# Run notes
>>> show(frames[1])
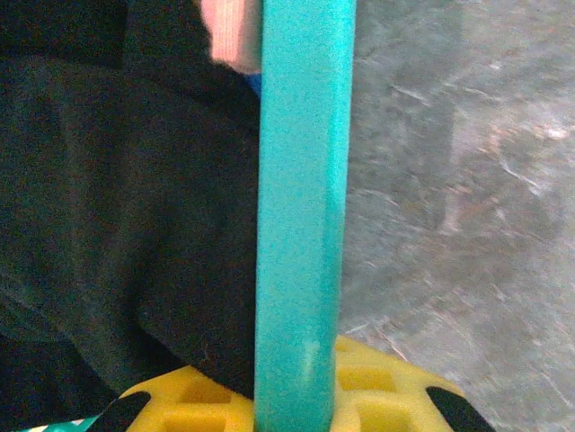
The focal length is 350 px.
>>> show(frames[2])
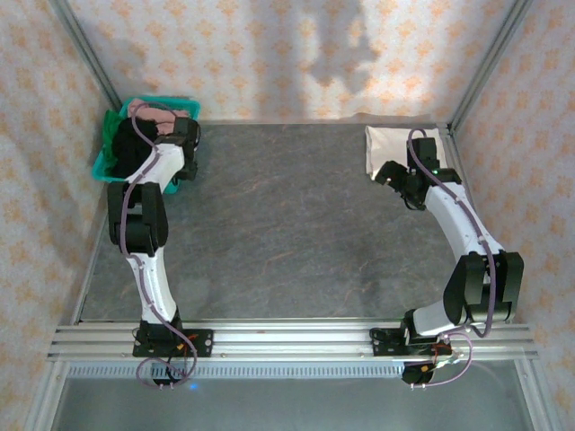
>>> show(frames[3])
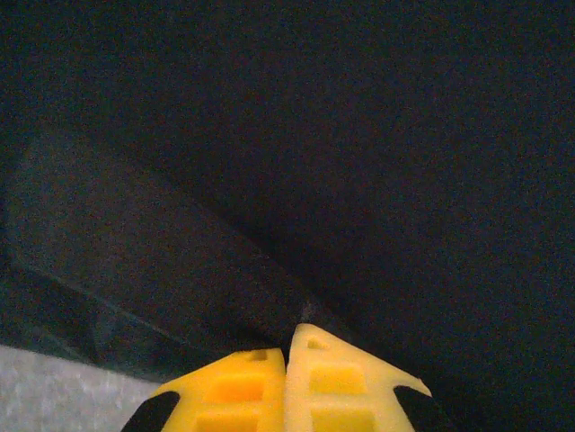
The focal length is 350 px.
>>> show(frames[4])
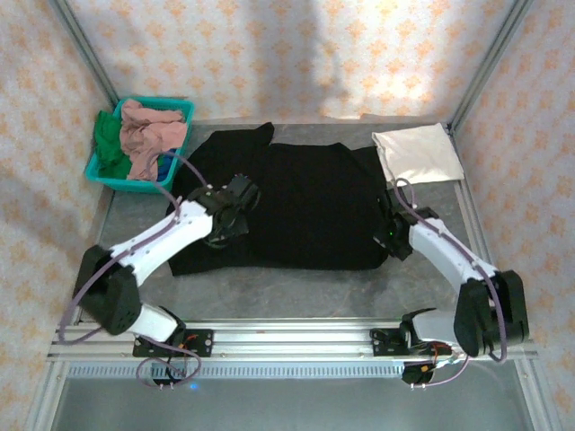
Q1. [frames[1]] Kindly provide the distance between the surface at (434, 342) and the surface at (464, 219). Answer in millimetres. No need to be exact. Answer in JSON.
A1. {"estimate_mm": 53}

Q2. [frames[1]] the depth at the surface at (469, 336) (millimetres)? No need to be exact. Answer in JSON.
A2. {"estimate_mm": 139}

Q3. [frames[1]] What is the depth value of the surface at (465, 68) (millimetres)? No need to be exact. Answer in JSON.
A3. {"estimate_mm": 131}

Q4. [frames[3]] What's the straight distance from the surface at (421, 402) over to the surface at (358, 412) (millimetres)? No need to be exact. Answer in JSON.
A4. {"estimate_mm": 10}

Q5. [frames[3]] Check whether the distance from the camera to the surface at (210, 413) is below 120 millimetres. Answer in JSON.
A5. {"estimate": true}

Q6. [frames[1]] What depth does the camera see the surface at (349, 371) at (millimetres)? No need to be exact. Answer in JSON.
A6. {"estimate_mm": 70}

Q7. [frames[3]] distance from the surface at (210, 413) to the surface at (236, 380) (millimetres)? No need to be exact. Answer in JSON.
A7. {"estimate_mm": 13}

